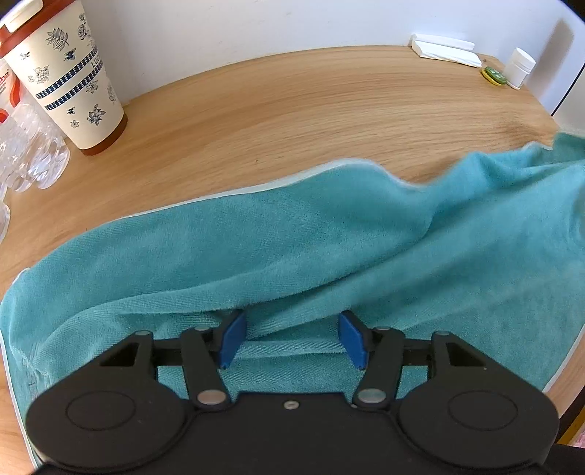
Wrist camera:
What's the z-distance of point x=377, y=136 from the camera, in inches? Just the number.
9.1
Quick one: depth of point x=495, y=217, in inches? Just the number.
7.4
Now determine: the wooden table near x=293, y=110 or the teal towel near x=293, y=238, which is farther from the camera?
wooden table
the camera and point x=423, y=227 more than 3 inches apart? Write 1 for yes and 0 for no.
1
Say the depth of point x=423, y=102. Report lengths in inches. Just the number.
10.1
